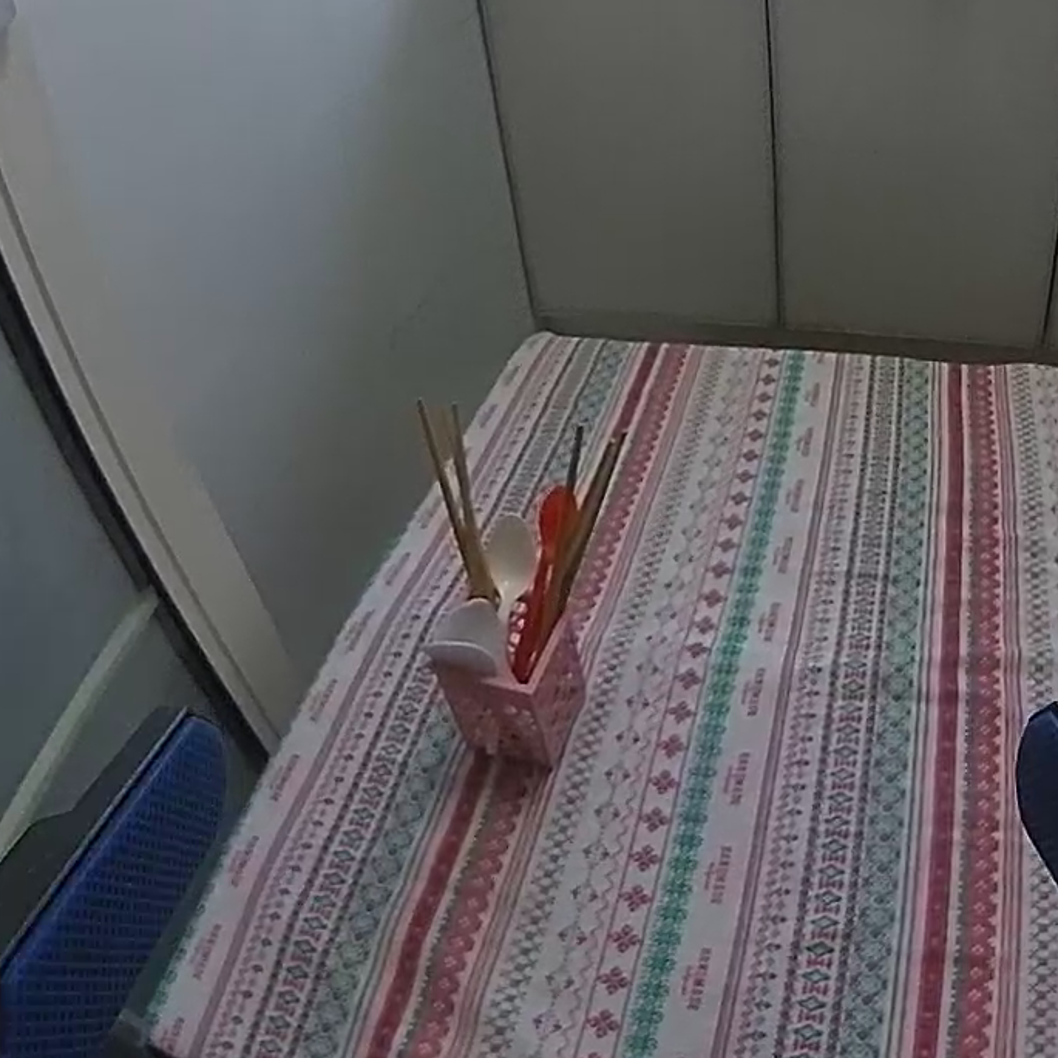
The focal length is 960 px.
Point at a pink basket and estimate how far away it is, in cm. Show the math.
Position in the image: (521, 722)
Edges: (458, 726), (583, 682)
Span in pixels = √((583 - 458)² + (726 - 682)²) = 133 px
Real span ≈ 9.1 cm
Depth = focal length · real span / span in pixels = 960 · 9.1 / 133 = 65.7 cm
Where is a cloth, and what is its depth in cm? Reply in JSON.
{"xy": [752, 973], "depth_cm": 49.9}
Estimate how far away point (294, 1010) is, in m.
0.493
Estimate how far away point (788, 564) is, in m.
0.758
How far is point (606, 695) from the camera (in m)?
0.675
